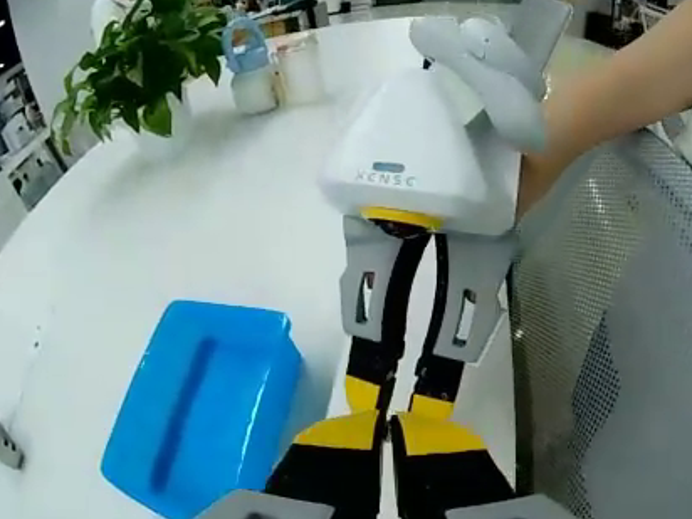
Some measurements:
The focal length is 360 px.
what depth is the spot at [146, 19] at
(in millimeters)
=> 440
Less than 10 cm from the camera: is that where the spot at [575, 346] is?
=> Nope.
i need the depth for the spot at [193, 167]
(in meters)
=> 0.570
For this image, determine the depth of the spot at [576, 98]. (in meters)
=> 0.164
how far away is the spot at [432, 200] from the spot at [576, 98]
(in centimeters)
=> 15.2
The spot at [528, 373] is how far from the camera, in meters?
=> 0.260
